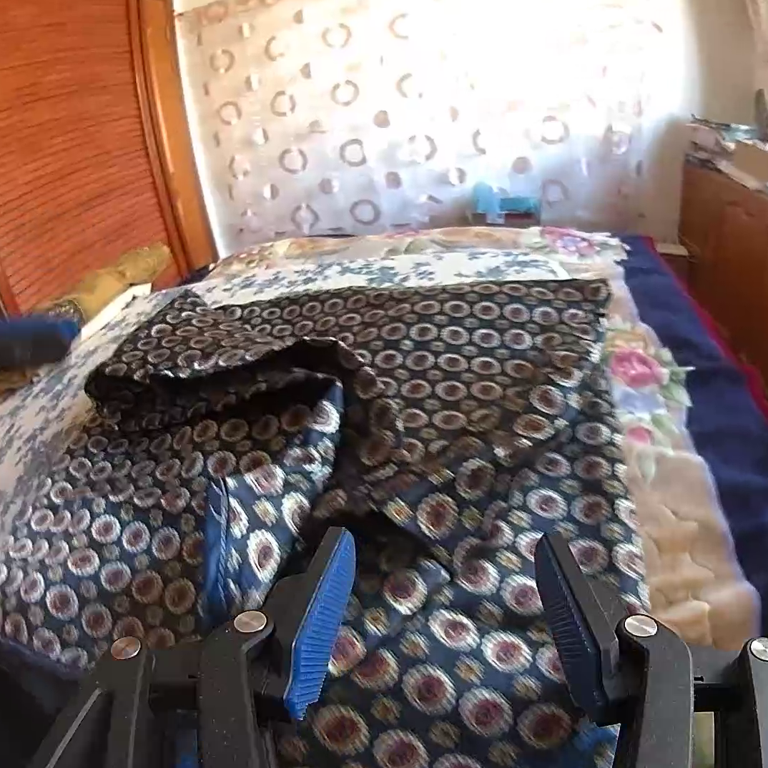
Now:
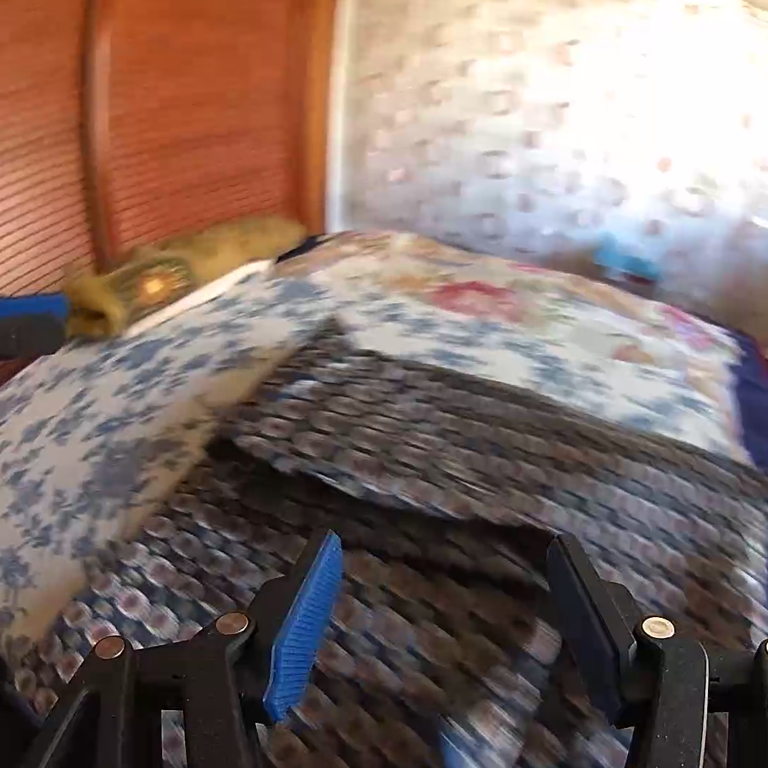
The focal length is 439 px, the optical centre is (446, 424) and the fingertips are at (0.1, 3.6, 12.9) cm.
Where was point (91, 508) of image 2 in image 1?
[24, 490]
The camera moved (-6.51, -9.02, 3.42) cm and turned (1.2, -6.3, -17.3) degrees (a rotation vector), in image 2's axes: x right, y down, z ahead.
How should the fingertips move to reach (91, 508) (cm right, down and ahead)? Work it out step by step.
In image 1: (24, 490)
Lens distortion: too large to triangulate
Depth ≈ 20.3 cm
Right of the camera ≈ -22.2 cm
Down from the camera ≈ 5.3 cm
From the fingertips = (right, down, depth) − fingertips = (-22.2, 5.3, 20.3) − (0.1, 3.6, 12.9) = (-22.3, 1.7, 7.4) cm
Would closing now pinch that exact spot? no
